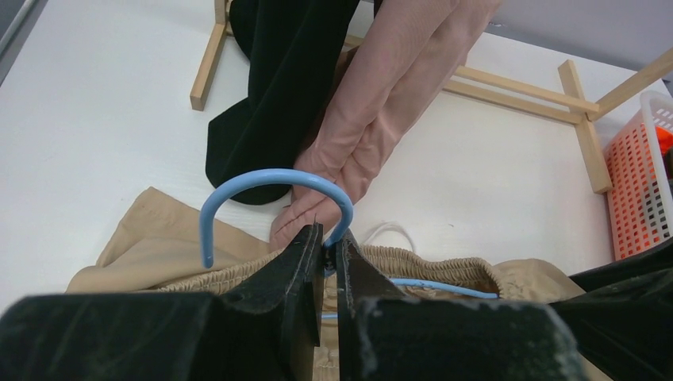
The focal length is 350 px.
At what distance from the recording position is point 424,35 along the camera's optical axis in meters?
0.178

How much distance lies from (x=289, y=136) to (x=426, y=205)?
225 mm

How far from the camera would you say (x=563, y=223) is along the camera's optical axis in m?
0.479

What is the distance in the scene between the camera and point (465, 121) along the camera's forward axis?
514 mm

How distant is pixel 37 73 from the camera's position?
0.366 meters

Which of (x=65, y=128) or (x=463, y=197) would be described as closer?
(x=65, y=128)

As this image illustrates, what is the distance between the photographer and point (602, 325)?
0.716ft

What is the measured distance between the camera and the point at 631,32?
2.187ft

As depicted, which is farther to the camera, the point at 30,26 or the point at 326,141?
the point at 30,26

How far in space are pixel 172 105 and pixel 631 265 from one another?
452 mm

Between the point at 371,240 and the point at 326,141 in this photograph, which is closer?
the point at 326,141

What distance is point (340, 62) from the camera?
22.6cm

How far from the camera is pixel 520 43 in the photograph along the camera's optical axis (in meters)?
0.655

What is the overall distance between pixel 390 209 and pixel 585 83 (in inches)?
20.91

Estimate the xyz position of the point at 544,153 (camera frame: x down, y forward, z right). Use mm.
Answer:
(-64, 532, 317)

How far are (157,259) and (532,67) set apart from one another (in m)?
0.676

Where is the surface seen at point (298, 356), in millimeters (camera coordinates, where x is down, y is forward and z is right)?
(30, 63, -8)

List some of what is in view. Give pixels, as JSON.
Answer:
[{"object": "blue hanger", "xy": [271, 178]}]
